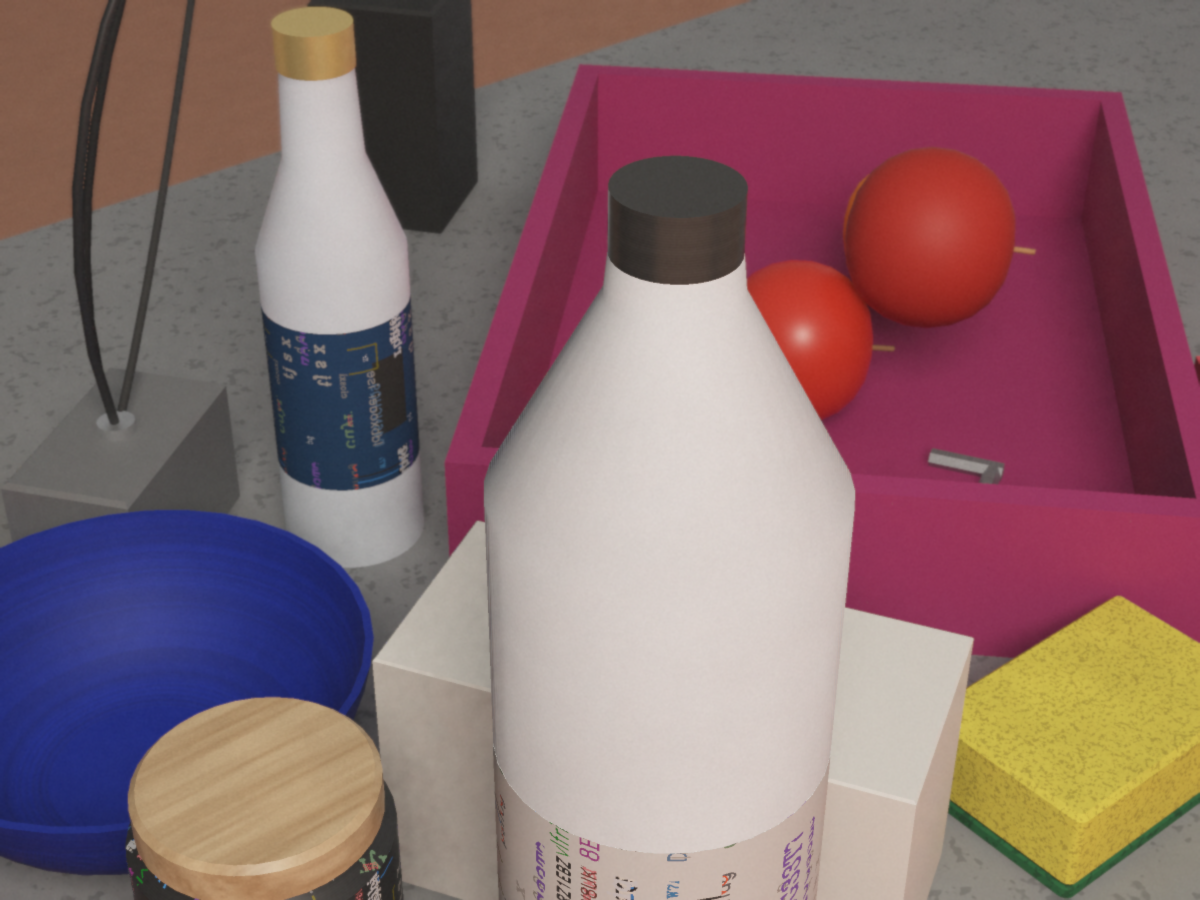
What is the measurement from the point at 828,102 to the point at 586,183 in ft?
0.467

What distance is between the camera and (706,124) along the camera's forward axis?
105.9cm

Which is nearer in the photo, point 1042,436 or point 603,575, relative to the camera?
point 603,575

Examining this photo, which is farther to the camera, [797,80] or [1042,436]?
[797,80]

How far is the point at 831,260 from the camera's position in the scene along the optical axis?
1.021 meters

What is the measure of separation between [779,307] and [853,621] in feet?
0.844

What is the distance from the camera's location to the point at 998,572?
0.729 metres

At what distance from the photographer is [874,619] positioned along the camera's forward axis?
614 mm

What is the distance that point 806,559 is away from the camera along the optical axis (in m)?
0.420

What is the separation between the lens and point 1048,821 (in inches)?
25.06

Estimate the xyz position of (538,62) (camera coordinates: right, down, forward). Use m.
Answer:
(-0.116, -0.734, 3.562)

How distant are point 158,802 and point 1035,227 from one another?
0.685 m

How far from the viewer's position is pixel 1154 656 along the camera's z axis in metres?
0.692

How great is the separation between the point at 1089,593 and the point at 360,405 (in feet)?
0.973

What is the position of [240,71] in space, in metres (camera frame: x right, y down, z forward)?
(-0.673, -0.709, 3.521)

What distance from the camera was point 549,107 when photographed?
1.194 meters

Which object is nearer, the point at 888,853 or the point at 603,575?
the point at 603,575
